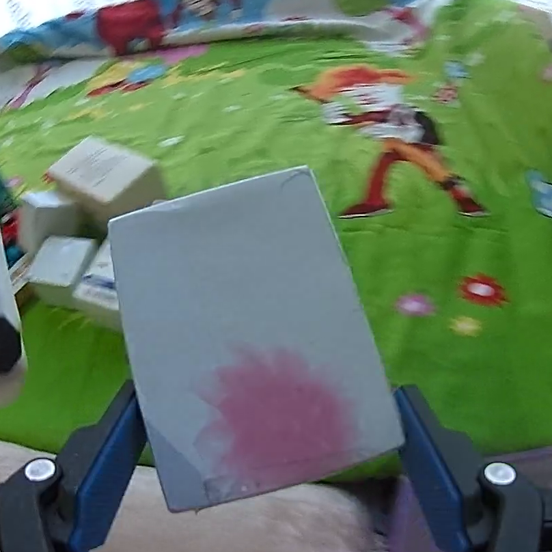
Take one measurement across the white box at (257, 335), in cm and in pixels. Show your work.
True size ≈ 6.5 cm
Opposite edges: (131, 370), (362, 307)
Size in the image = √((362 - 131)² + (370 - 307)²) = 239 px
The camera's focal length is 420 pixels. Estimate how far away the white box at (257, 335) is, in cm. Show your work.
Distance from the camera = focal length × true size / size in the image = 420 × 6.5 / 239 = 11.4 cm
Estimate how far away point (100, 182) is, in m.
0.283
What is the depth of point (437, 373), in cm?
23.0
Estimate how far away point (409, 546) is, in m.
0.170
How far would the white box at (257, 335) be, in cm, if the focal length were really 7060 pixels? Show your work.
Distance from the camera = focal length × true size / size in the image = 7060 × 6.5 / 239 = 192.0 cm
